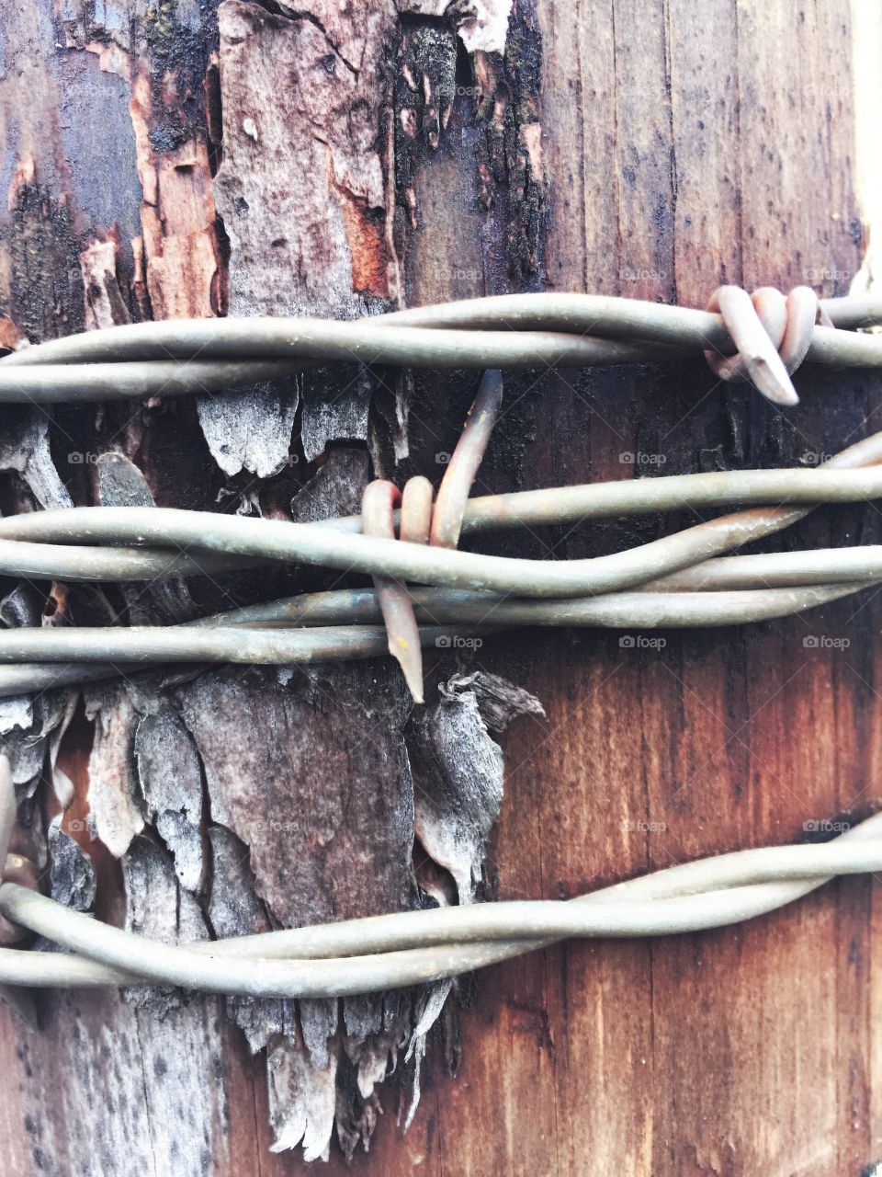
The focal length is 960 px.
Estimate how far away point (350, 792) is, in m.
0.073
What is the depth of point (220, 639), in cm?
6.8
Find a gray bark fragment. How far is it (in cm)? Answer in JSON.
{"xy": [243, 921], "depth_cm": 7.2}
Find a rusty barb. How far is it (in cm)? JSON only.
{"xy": [427, 521], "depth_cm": 6.6}
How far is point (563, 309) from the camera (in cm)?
6.8
